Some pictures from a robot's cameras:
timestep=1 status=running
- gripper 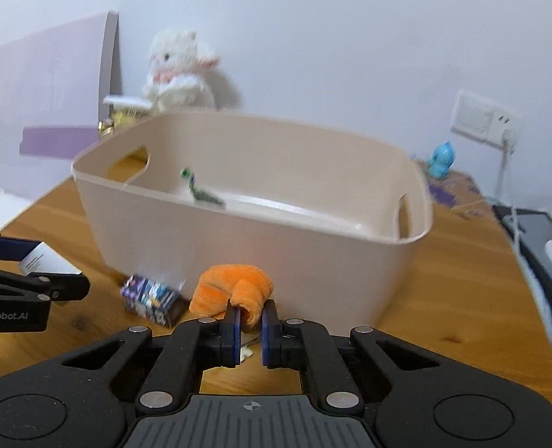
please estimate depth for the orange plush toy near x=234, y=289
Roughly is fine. 13 centimetres
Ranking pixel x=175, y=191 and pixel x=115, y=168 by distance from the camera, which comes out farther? pixel x=115, y=168
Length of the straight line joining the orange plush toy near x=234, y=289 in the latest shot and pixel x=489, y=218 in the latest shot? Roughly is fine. 51 centimetres
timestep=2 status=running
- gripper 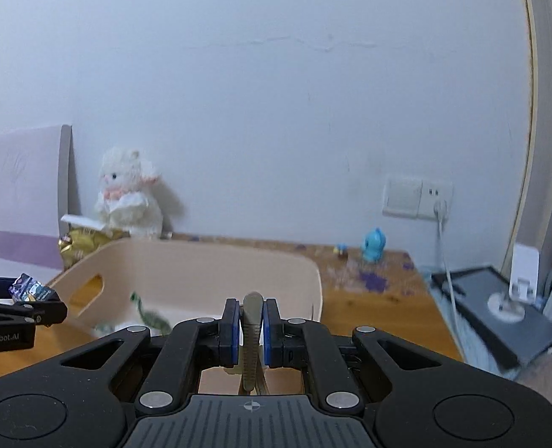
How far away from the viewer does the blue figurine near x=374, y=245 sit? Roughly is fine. 63 centimetres
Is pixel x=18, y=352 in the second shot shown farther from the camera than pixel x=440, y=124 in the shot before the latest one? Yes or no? no
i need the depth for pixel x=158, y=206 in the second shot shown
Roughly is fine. 72 centimetres
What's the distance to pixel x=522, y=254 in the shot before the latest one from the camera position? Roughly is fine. 47 centimetres
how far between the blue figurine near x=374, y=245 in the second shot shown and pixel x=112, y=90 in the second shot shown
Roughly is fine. 69 centimetres
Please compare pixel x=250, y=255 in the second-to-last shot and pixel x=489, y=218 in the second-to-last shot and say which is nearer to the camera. pixel x=250, y=255 in the second-to-last shot
